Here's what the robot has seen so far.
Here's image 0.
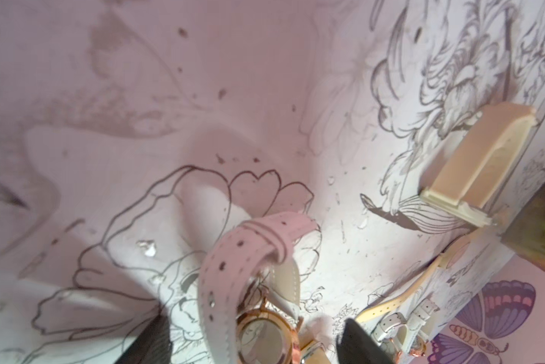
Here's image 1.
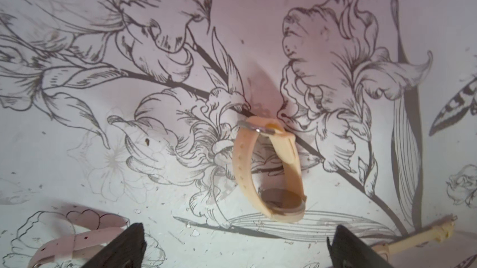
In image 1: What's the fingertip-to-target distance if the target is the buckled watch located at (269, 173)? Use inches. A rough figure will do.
2 inches.
